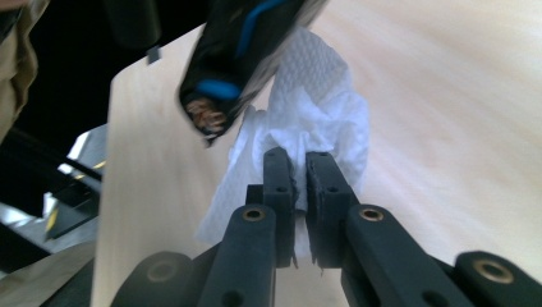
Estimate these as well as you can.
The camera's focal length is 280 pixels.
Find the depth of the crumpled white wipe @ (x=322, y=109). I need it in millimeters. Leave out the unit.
103
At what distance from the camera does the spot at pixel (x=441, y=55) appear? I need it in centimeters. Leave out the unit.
21.5
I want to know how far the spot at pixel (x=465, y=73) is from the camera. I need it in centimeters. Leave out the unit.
19.7
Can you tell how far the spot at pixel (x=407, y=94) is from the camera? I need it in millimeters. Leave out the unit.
204
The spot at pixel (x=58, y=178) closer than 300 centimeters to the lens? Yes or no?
yes
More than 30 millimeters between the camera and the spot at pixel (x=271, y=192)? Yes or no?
yes
